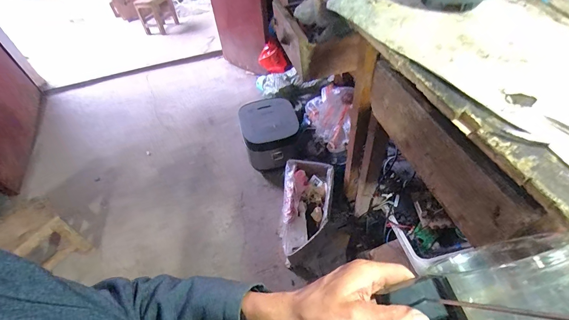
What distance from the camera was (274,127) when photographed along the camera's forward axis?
128.4 centimetres

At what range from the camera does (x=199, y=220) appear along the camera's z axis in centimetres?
125.4

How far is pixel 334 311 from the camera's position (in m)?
0.250

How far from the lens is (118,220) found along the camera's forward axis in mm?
1321

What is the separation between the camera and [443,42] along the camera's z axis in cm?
50.1

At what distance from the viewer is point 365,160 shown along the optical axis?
90.9 cm

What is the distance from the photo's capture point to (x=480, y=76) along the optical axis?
1.415 feet

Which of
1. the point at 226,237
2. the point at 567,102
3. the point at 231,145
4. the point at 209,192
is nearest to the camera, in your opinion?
the point at 567,102

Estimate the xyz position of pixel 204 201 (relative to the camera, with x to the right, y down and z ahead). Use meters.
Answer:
(-0.359, 0.186, 1.306)

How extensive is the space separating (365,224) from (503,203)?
697 mm

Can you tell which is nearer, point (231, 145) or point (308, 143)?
point (308, 143)

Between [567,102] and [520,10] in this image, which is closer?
[567,102]

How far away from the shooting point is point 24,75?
1.723 m

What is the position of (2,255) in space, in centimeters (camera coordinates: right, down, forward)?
(-20.3, 6.9, 21.0)

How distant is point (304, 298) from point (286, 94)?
4.125 ft

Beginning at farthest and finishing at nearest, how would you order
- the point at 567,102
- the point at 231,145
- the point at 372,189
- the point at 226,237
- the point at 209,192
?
the point at 231,145 > the point at 209,192 > the point at 226,237 > the point at 372,189 > the point at 567,102

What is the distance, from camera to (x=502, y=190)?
1.295 ft

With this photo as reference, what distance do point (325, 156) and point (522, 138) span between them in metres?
0.969

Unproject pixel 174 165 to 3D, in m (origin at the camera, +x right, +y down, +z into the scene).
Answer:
(-0.534, 0.027, 1.423)

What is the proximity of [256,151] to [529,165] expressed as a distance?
3.461 ft

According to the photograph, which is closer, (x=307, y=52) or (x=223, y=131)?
(x=307, y=52)

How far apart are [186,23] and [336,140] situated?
80.33 inches

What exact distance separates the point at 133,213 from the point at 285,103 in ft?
2.855
